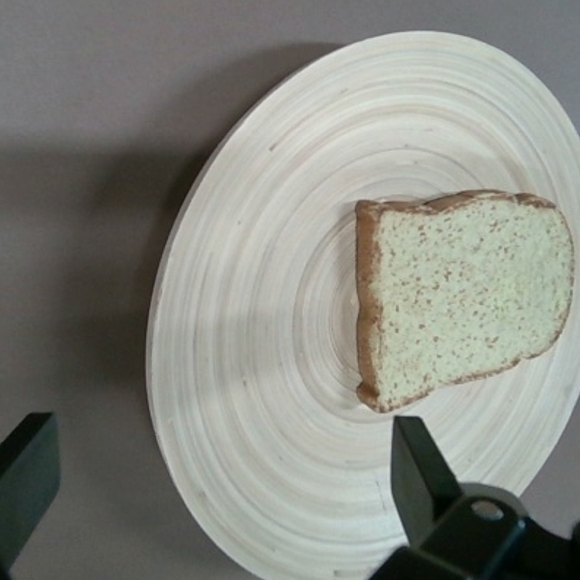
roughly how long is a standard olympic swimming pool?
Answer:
50 metres
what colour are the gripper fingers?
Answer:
black
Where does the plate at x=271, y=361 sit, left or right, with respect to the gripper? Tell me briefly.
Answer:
Right for the plate at x=271, y=361.
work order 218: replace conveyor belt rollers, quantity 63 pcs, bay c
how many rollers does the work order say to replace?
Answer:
it says to replace 63 rollers.
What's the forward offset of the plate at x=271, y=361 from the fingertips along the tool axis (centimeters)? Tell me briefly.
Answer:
12.7 cm ahead.
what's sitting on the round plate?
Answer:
a slice of bread
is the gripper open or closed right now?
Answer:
open
